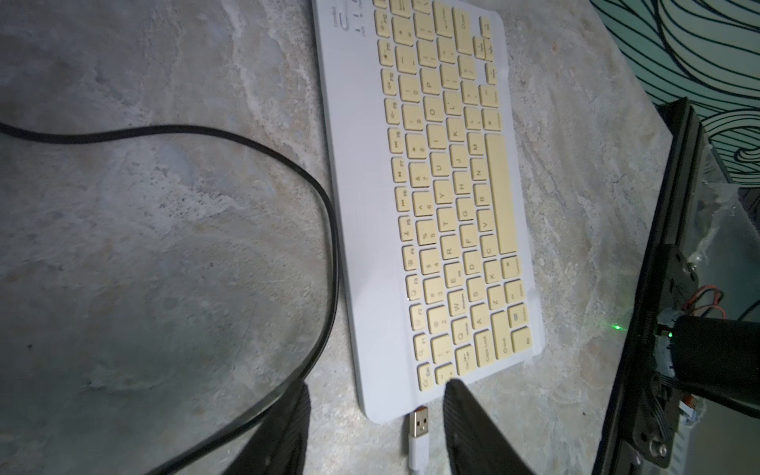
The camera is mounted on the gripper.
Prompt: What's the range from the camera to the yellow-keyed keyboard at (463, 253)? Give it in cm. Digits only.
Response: 18.0

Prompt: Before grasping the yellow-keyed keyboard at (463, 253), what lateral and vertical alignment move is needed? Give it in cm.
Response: right by 6.0, up by 0.0

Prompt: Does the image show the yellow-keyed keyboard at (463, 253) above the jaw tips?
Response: yes

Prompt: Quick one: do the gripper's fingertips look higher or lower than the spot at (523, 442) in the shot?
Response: higher

